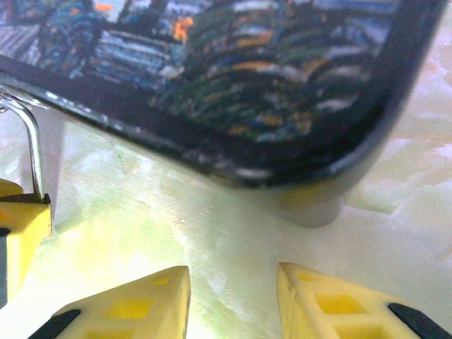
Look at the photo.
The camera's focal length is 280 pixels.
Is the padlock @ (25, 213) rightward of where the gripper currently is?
no
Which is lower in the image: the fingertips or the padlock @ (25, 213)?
the fingertips
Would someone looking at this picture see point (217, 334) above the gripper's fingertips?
no
